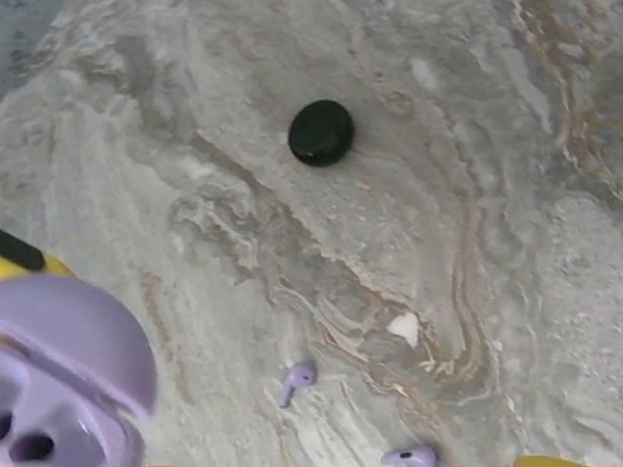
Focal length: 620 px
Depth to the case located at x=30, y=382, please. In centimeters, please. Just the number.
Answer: 13.1
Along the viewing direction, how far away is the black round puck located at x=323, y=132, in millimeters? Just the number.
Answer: 430
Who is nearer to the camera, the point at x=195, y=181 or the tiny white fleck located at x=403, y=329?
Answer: tiny white fleck located at x=403, y=329
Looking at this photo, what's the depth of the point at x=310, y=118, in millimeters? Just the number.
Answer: 439
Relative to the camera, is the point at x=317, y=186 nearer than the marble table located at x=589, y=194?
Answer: No.
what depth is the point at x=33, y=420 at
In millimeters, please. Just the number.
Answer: 129
